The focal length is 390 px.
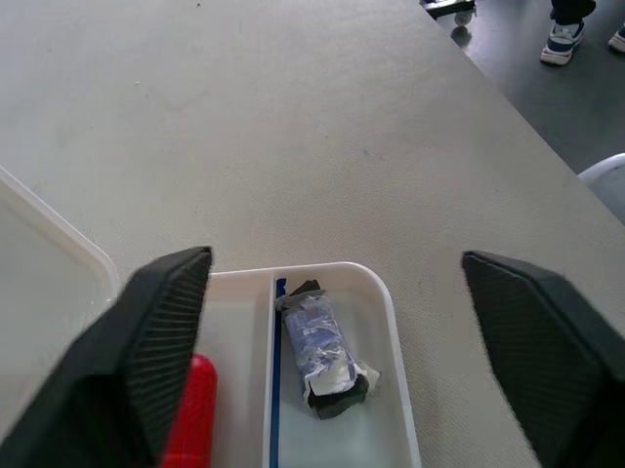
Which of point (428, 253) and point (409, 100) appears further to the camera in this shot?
point (409, 100)

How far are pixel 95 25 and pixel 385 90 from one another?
0.26m

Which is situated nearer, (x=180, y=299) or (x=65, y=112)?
(x=180, y=299)

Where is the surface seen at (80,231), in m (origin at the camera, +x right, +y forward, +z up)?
(-0.104, 0.174, 0.001)

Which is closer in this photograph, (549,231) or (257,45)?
(549,231)

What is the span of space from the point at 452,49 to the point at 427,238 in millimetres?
141

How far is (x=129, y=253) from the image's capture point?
6.44 inches

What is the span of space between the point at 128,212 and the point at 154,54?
0.502 ft

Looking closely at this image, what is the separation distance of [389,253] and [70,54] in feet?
0.98

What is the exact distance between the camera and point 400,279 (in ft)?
0.46

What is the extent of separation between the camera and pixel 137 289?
0.07 meters

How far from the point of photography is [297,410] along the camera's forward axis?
0.12 m

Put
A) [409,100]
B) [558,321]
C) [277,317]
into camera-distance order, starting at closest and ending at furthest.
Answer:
1. [558,321]
2. [277,317]
3. [409,100]

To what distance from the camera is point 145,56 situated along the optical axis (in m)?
0.28

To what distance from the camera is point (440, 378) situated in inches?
4.68

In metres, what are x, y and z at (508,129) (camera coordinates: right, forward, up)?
(0.093, 0.181, 0.050)

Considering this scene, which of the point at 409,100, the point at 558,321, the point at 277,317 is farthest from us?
the point at 409,100

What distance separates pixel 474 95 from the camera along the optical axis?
200mm

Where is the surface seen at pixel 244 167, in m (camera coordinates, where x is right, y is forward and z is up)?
(-0.033, 0.192, 0.033)

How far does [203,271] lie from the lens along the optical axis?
9.6 centimetres

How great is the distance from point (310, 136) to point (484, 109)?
89mm

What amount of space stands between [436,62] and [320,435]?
203 mm

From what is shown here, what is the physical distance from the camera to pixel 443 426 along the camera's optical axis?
11.1 cm
